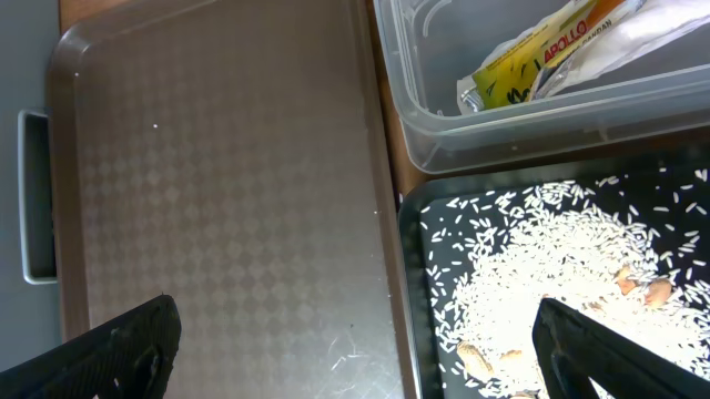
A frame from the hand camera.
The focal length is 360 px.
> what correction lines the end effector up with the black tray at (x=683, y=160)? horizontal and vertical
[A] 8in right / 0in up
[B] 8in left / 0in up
A
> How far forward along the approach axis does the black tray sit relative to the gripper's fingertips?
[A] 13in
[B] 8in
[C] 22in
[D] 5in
D
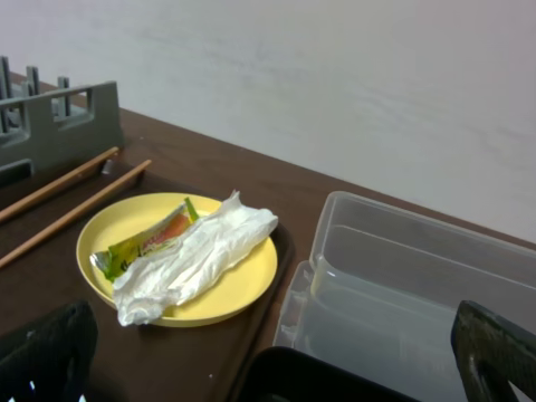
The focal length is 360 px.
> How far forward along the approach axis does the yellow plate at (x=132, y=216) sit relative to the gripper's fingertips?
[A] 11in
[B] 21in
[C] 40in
A
